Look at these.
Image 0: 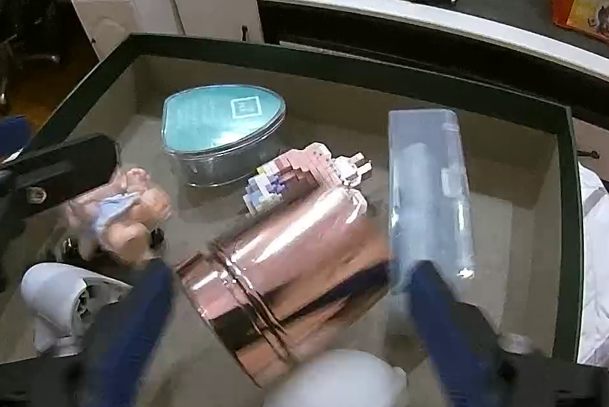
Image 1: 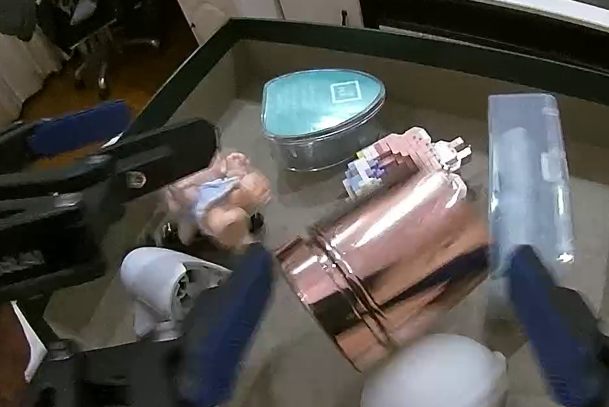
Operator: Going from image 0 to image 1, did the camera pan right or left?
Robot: Left.
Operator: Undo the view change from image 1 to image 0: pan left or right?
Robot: Left.
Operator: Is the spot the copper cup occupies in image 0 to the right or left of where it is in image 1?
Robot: Left.
